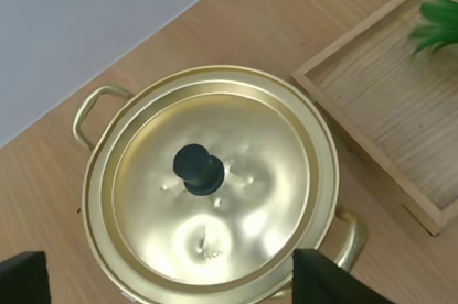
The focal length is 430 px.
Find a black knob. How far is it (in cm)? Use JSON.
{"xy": [198, 169], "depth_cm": 25.1}
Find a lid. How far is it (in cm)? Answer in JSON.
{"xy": [231, 217], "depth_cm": 26.3}
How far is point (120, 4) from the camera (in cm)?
39.0
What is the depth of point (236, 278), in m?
0.252
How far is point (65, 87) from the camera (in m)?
0.424
